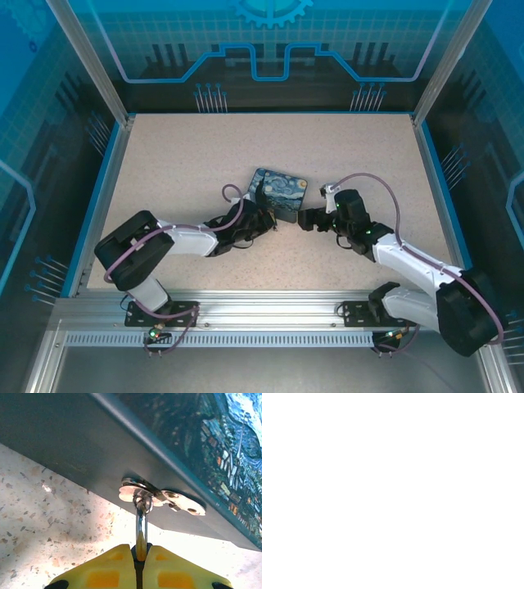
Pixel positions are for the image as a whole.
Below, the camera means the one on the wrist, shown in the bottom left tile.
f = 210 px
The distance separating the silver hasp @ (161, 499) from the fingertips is 3.1 cm.
